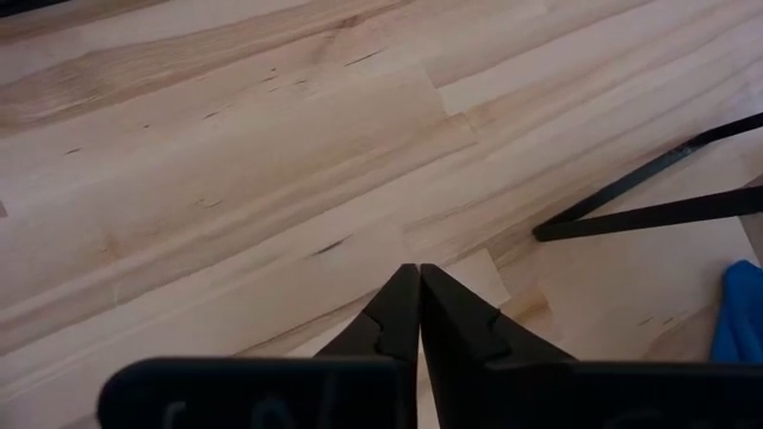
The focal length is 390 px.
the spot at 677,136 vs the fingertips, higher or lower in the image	higher
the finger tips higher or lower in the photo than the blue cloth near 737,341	higher
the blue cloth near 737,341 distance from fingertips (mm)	349
